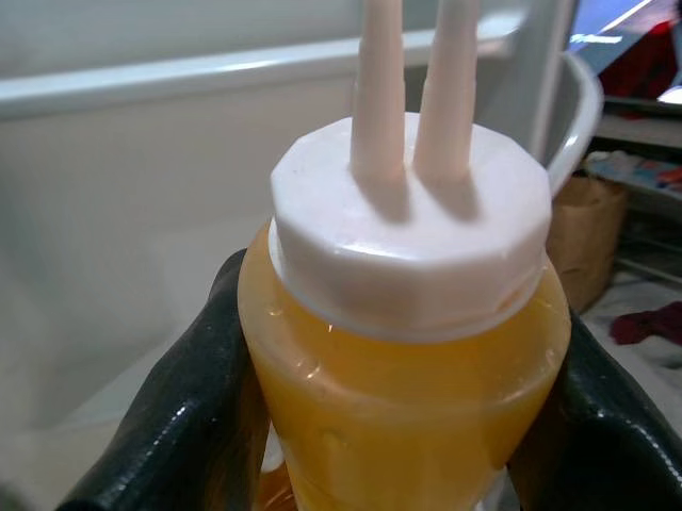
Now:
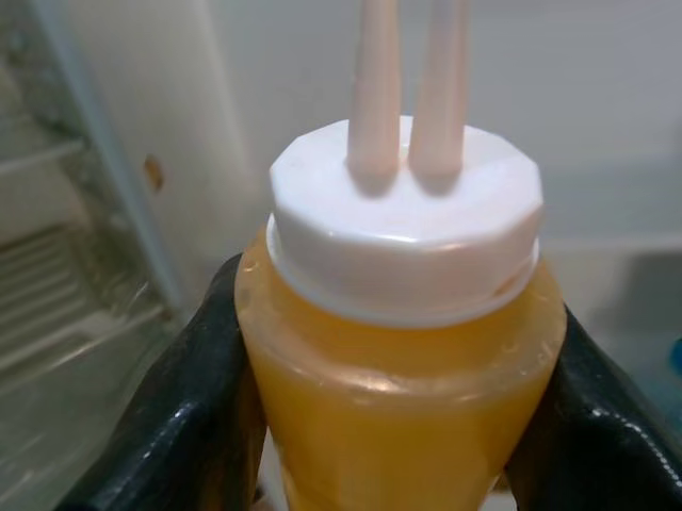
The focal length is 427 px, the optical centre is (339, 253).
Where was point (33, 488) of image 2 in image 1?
out of view
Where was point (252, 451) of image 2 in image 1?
on the gripper
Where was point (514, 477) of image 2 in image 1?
on the gripper
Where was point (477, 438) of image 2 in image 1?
on the gripper
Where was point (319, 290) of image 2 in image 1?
moved
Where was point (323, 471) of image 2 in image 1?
on the gripper
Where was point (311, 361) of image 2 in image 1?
moved
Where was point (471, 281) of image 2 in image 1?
moved
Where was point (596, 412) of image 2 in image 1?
on the gripper
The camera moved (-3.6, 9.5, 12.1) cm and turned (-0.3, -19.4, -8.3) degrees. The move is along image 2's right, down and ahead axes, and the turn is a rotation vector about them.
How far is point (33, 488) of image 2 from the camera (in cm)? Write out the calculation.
In image 1: out of view, so can't triangulate
Estimated depth ~ 44.1 cm
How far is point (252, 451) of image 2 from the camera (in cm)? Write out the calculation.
In image 1: it moves with the camera, so can't triangulate
Estimated depth ~ 6.6 cm
